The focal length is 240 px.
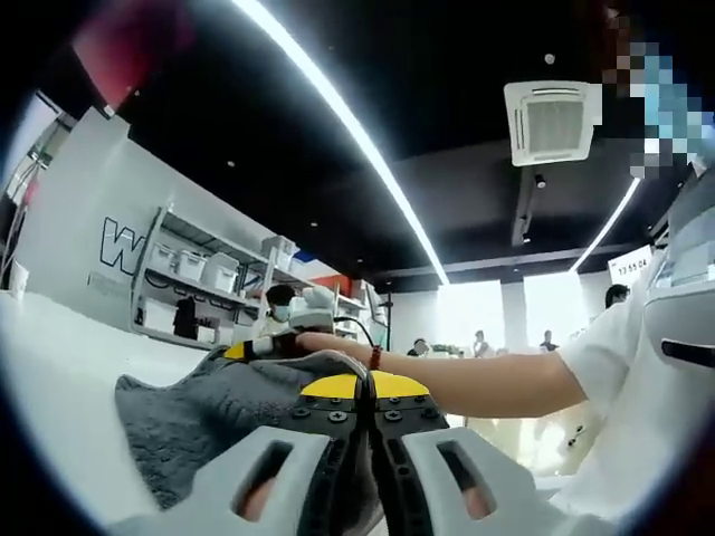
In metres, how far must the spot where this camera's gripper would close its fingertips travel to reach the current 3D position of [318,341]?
0.200

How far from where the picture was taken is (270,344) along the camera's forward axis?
305 millimetres

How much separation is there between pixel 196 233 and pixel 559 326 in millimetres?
7000

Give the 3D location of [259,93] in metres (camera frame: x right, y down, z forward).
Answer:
(-1.017, -1.746, 1.735)

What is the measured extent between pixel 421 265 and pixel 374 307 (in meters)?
3.436

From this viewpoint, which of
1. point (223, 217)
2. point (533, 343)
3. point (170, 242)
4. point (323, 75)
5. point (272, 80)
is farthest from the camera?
point (533, 343)

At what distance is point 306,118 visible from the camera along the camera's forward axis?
210.9 centimetres

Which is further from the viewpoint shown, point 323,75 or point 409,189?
point 409,189

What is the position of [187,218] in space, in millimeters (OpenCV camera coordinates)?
(-1746, -490, 1869)

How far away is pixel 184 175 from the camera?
232.1cm

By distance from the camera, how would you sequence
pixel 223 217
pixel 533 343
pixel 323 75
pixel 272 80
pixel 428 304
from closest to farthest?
pixel 323 75 < pixel 272 80 < pixel 223 217 < pixel 533 343 < pixel 428 304

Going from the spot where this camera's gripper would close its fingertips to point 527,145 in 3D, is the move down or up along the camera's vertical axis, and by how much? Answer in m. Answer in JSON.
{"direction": "up", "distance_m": 1.139}

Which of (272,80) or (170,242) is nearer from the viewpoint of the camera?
(272,80)

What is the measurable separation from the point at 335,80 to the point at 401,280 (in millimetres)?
4958

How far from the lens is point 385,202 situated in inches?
134.30

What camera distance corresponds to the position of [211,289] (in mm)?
2019

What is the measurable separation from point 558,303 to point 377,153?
548.1cm

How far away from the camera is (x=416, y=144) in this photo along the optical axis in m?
2.463

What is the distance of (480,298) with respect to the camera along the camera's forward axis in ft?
17.164

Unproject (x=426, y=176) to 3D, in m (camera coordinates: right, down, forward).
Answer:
(0.877, -1.215, 2.945)

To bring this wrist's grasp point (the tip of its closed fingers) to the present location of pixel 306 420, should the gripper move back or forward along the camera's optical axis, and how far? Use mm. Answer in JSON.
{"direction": "back", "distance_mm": 57}

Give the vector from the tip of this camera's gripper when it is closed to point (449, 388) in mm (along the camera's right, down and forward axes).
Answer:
(99, 82, 97)

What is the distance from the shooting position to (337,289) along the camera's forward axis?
4.075 metres

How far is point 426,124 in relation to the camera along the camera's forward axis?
217.7cm

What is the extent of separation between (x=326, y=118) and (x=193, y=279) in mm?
2111

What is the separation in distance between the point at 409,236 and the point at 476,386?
13.618ft

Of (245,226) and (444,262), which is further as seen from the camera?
(444,262)
